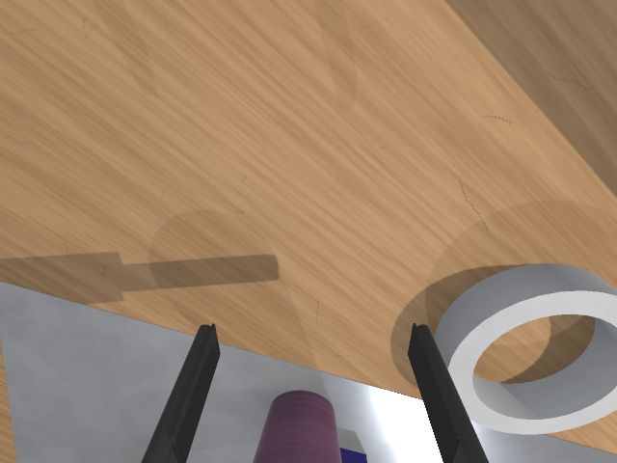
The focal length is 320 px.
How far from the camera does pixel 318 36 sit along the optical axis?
130 mm

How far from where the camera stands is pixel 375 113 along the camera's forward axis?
0.142 meters

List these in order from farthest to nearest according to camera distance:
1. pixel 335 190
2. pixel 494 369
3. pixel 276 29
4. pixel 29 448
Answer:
pixel 29 448 → pixel 494 369 → pixel 335 190 → pixel 276 29

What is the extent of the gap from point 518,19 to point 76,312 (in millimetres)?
271

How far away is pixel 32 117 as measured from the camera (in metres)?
0.151

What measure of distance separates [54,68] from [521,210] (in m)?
0.223

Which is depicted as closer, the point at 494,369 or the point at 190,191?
the point at 190,191

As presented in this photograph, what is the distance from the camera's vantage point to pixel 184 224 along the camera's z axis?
17.1 cm

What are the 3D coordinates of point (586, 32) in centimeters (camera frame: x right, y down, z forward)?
(10.7, -7.7, 12.5)

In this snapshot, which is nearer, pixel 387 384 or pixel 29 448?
pixel 387 384

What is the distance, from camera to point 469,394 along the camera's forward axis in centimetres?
17.9

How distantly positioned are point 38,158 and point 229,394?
181mm

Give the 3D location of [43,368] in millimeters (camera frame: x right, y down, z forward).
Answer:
(-184, 95, 225)

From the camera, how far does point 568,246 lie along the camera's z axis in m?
0.164

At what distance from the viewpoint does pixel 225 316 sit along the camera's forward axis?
0.643 feet

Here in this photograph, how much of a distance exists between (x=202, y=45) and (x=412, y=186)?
111mm

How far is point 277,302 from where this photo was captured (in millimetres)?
189

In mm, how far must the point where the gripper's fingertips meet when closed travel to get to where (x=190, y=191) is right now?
95

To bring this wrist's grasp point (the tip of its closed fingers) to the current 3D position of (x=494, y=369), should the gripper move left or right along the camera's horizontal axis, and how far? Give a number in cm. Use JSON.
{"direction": "right", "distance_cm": 11.4}

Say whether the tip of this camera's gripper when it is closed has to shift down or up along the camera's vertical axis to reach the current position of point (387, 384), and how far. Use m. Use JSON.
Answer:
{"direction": "down", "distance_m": 0.060}

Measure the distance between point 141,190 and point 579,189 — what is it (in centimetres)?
21.2

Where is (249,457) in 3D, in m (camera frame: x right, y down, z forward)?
(-0.047, 0.179, 0.256)

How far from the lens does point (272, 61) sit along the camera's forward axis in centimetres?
13.5

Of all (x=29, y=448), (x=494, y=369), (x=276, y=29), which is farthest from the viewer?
(x=29, y=448)

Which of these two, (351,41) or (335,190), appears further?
(335,190)

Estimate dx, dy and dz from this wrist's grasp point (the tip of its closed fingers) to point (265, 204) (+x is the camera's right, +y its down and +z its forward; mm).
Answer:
(-24, -54, 40)

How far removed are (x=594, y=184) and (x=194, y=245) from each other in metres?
0.198
